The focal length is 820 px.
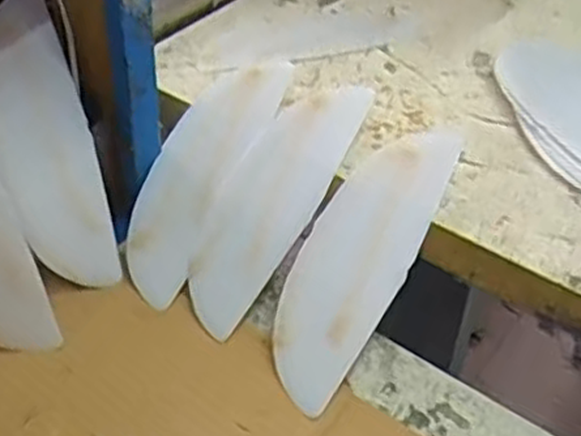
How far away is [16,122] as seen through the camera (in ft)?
1.86

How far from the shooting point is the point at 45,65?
0.58 m

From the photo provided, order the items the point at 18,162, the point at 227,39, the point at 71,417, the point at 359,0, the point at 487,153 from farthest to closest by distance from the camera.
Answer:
1. the point at 359,0
2. the point at 227,39
3. the point at 487,153
4. the point at 18,162
5. the point at 71,417

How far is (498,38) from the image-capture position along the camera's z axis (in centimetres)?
77.8

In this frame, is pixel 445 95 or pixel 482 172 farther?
pixel 445 95

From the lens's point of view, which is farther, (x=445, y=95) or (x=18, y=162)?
(x=445, y=95)

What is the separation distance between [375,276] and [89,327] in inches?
7.88

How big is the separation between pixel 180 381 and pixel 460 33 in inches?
17.19

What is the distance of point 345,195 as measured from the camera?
584mm

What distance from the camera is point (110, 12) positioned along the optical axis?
0.54m

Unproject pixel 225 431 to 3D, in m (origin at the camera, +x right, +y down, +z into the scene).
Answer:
(-0.041, 0.132, 0.513)

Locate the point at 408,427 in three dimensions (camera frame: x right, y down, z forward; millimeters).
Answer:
(73, 130, 529)

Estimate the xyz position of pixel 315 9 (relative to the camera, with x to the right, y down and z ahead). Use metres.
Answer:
(0.025, -0.209, 0.817)

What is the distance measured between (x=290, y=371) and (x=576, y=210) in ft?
0.75

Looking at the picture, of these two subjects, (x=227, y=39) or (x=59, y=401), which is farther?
(x=227, y=39)

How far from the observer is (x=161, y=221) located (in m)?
0.61

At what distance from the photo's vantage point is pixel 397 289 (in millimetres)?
555

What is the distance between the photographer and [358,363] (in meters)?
0.57

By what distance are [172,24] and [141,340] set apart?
1.151 feet

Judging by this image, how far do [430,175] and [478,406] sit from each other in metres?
0.16

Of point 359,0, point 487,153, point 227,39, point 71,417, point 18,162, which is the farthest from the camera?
point 359,0

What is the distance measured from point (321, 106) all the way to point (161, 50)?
18.0 centimetres

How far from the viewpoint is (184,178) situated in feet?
2.06
